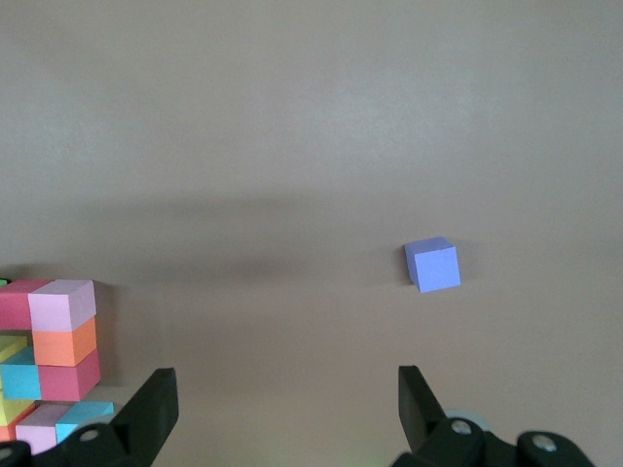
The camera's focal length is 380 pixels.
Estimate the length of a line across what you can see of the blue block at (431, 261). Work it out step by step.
Real size ≈ 7.7 cm
Edge pixels: (428, 240), (437, 289)
Size in the image = √((437 - 428)² + (289 - 240)²) = 50 px
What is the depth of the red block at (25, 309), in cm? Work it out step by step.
Real size ≈ 7.7 cm
Edge pixels: (25, 280), (25, 329)
Size in the image = 329 - 280 = 49 px
Depth = focal length × real size / size in the image = 380 × 7.7 / 49 = 59.7 cm
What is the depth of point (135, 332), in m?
0.624
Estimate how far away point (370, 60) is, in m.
0.536
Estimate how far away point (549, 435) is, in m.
0.097
